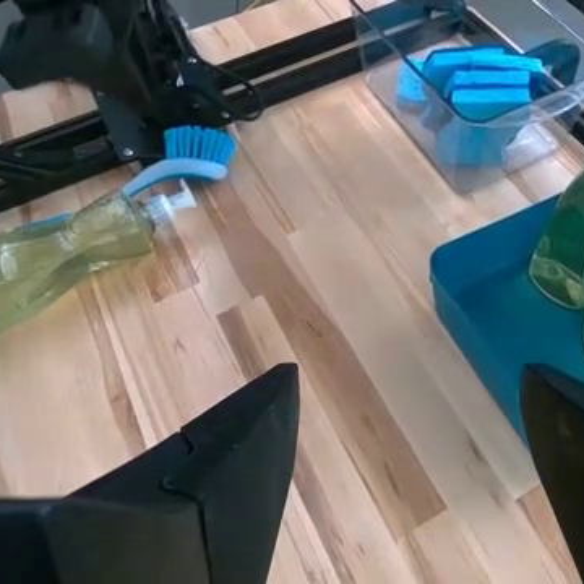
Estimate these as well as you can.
Could you estimate how far the teal bin at <489, 309> is from the fingertips of the gripper?
(a) 736mm
(b) 355mm
=> b
